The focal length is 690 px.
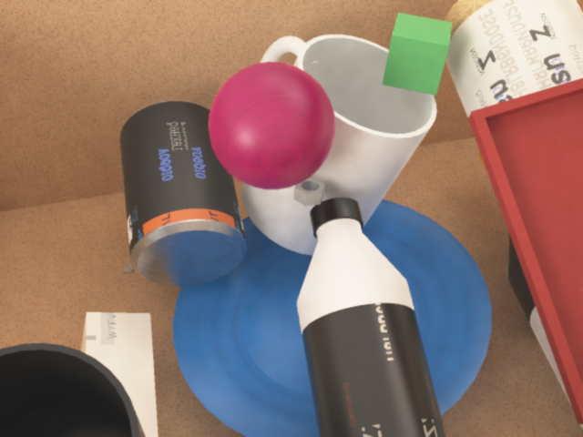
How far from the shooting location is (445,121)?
594 millimetres

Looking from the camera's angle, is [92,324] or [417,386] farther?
[92,324]

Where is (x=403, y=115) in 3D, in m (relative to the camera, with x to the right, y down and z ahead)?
(0.073, -0.067, 0.450)

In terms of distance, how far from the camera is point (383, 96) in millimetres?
459

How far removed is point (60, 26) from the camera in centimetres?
46.4

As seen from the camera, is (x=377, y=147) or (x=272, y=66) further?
(x=377, y=147)

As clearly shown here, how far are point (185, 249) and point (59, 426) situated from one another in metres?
0.126

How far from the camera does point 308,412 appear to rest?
0.405 metres

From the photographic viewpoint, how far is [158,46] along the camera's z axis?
1.605 ft

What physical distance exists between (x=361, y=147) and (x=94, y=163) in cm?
25.8

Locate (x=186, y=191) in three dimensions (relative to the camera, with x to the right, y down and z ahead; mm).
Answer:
(-65, -17, 426)

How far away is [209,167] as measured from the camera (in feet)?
1.460

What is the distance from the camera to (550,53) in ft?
1.268

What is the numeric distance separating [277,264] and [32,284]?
18.8 cm

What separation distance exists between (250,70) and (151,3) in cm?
15.5

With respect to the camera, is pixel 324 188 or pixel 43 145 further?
pixel 43 145

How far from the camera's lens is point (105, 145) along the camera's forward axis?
54.4 centimetres
